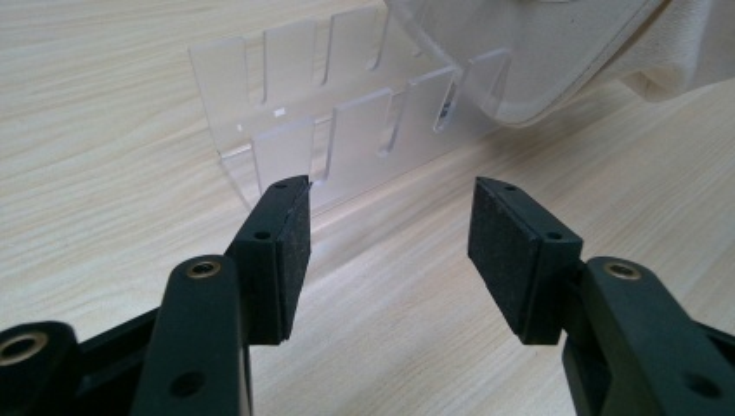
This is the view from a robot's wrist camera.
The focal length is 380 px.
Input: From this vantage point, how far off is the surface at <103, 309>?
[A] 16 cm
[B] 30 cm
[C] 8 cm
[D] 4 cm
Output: A
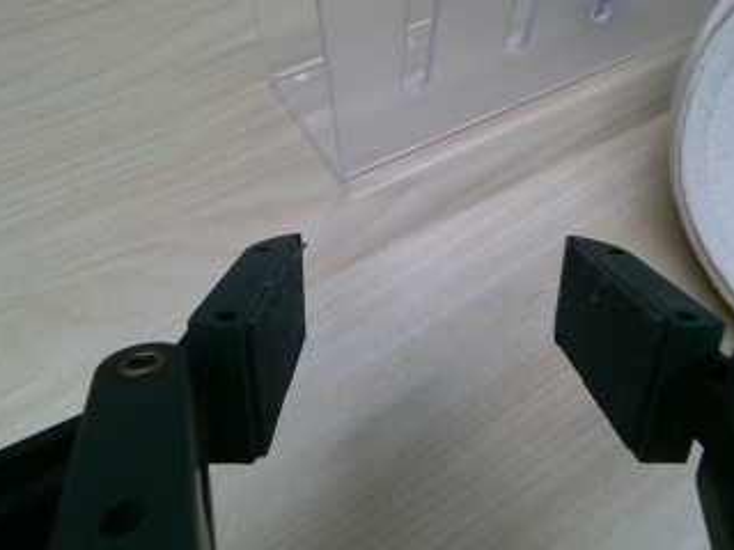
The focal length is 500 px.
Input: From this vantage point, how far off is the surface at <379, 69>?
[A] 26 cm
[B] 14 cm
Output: B
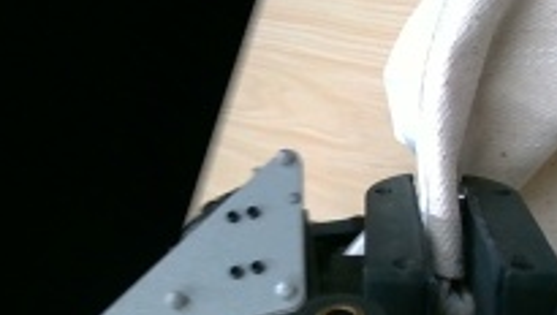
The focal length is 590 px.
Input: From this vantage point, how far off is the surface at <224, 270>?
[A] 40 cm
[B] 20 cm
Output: B
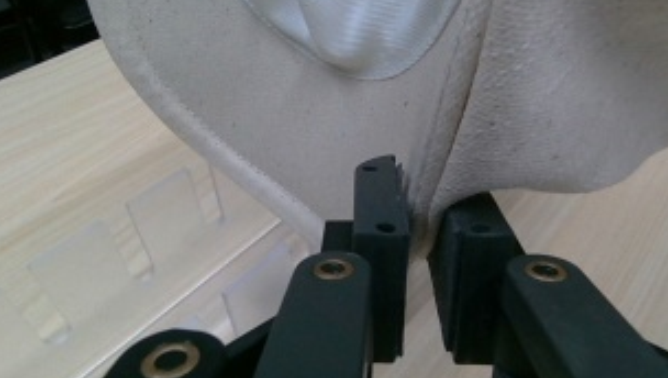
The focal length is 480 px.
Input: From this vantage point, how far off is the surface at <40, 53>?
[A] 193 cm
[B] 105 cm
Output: B
